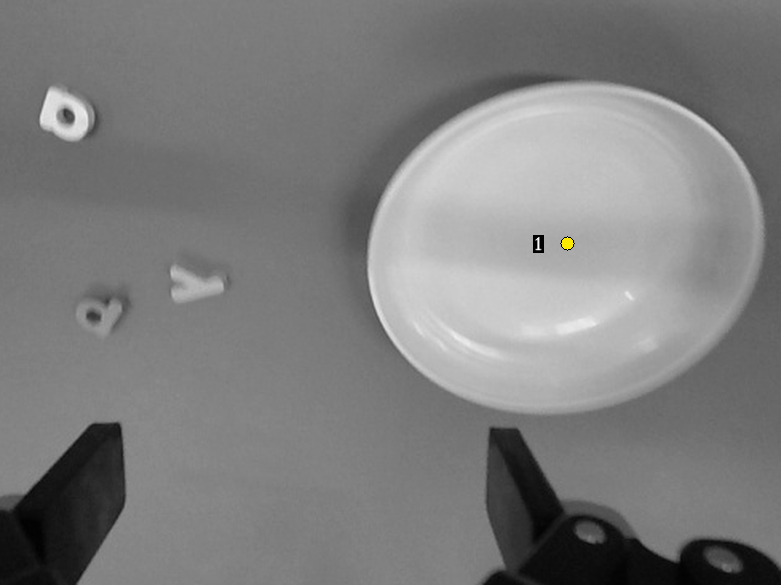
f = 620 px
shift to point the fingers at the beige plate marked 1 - 13.0 centimetres right / 2.5 centimetres up
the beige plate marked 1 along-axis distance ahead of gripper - 17.6 centimetres
